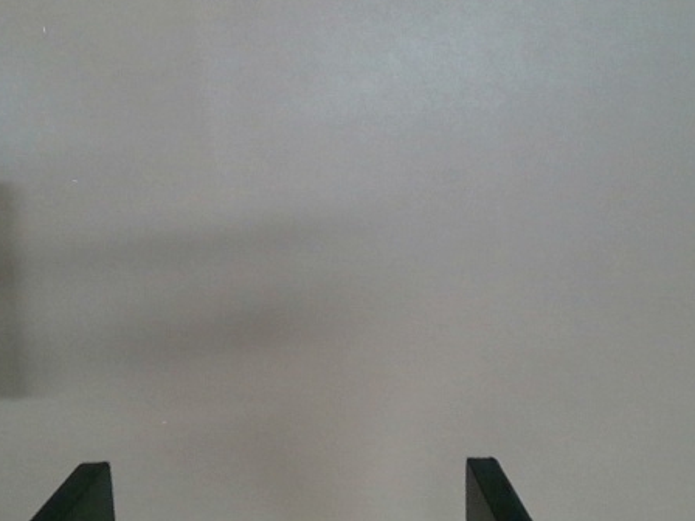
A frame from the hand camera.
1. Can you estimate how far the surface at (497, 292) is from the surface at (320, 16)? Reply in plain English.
approx 345 millimeters
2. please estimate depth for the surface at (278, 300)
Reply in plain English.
Approximately 661 millimeters.
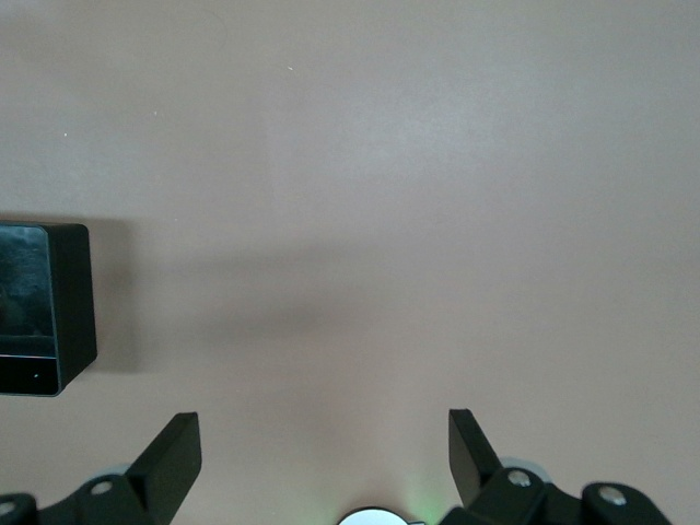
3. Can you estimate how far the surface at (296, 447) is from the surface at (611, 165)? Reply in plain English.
approx 660 millimeters
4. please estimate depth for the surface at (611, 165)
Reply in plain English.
Approximately 609 millimeters.
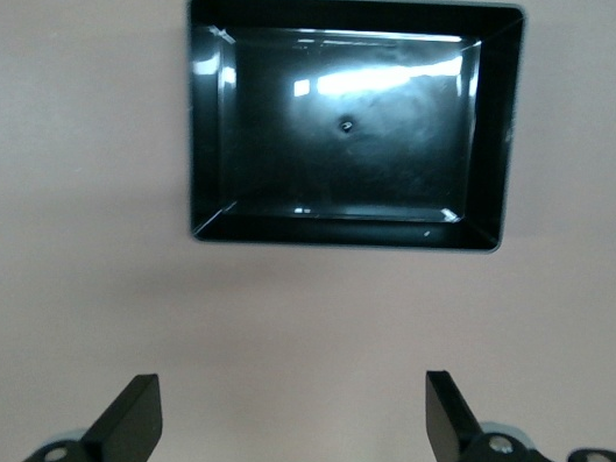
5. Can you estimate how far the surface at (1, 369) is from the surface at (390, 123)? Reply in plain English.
approx 608 millimeters
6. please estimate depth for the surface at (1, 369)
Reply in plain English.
Approximately 625 millimeters.
